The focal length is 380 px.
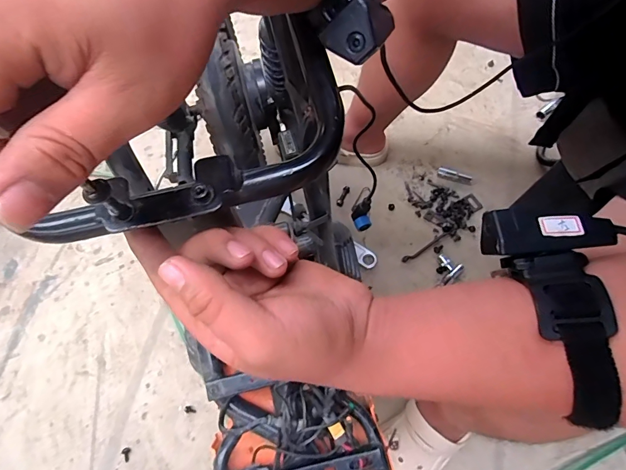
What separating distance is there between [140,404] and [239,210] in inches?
18.76

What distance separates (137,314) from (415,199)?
0.672 meters

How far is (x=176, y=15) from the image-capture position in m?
0.140

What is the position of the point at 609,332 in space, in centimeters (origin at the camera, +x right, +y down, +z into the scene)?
(15.4, 5.0, 19.8)

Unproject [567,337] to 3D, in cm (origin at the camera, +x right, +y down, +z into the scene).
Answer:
(13.4, 5.4, 20.1)

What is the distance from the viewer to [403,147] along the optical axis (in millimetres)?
940

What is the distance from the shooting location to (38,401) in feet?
2.513

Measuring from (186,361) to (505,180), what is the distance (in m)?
0.802

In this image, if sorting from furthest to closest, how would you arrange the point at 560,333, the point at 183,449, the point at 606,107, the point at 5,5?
the point at 183,449
the point at 606,107
the point at 560,333
the point at 5,5

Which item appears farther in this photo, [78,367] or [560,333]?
[78,367]

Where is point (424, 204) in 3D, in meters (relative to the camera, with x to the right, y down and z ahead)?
(0.254, -0.069, 0.875)

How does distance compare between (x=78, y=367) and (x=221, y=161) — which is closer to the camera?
(x=221, y=161)

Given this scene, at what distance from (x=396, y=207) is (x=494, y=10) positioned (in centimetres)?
46.5

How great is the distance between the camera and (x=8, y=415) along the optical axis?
2.490 feet

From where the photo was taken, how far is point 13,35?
0.379 ft

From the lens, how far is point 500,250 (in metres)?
0.234

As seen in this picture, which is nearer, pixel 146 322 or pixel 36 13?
pixel 36 13

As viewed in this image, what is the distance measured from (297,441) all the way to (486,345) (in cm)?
34.9

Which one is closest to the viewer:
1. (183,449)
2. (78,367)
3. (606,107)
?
(606,107)

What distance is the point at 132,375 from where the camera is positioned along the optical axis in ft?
2.549

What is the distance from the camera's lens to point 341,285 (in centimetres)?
23.3

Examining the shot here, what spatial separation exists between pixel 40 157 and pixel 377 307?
0.178 meters

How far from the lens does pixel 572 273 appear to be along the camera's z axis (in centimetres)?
22.2
